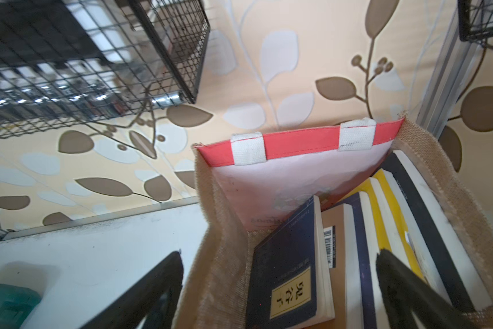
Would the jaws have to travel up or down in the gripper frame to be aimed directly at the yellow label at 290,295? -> In the gripper frame, the vertical direction toward the yellow label at 290,295 is down.
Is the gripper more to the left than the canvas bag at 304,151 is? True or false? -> True
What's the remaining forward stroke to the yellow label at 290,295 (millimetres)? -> Ignoring sideways offset, the yellow label at 290,295 is ahead of the fingertips along the gripper's pointing direction by 72 mm.
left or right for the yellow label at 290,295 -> The yellow label at 290,295 is positioned to the gripper's right.
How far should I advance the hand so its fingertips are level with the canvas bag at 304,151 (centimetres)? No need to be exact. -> The along-axis distance from the fingertips to the canvas bag at 304,151 works out to 15 cm.
